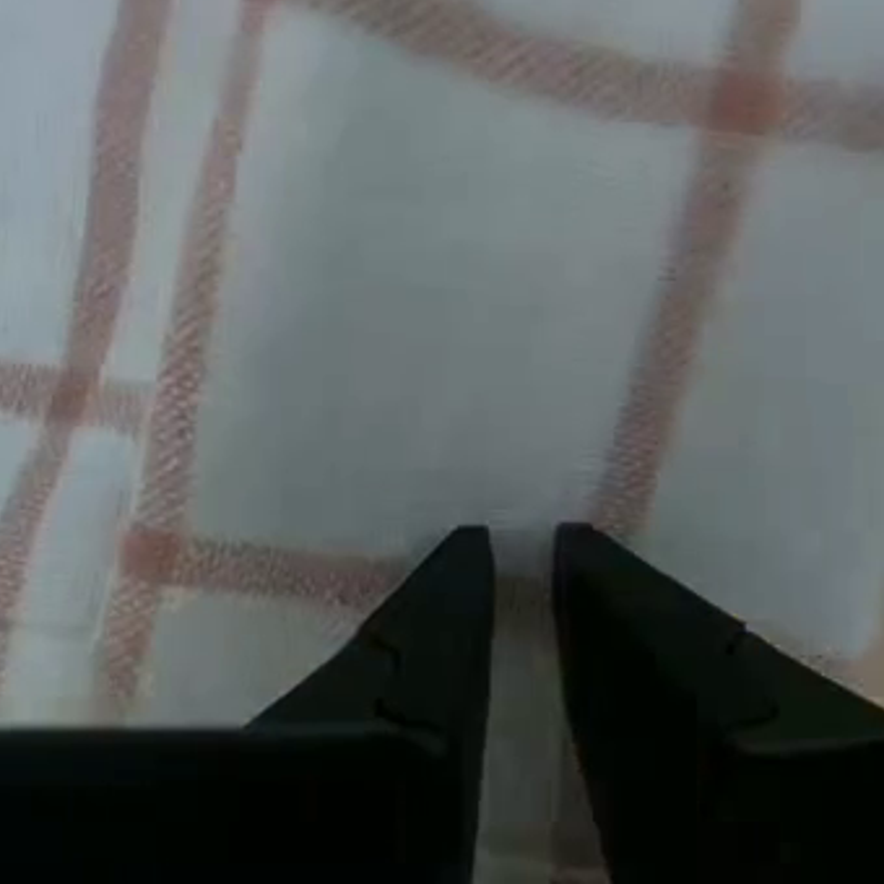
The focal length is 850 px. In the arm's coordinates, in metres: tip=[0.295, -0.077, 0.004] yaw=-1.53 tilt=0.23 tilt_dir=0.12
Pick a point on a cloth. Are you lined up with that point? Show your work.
Cloth: at (196, 269)
Spot straight below the gripper: (527, 553)
Error right in the picture ~ -0.044 m
Error up in the picture ~ 0.039 m
Picture right, in the arm's axes = (cos(yaw), sin(yaw)) = (cos(-1.53), sin(-1.53)) = (0.041, -0.999)
Picture up, in the arm's axes = (-sin(yaw), cos(yaw)) = (0.999, 0.041)
Move = error right * picture right + error up * picture up = -0.044 * (0.041, -0.999) + 0.039 * (0.999, 0.041) = (0.037, 0.046) m
Target = tip + move = (0.295, -0.077) + (0.037, 0.046) = (0.332, -0.031) m
Length of the move = sqrt(0.037**2 + 0.046**2) = 0.059 m
Lined up (within 0.02 m)? 0.059 >= 0.02, so no
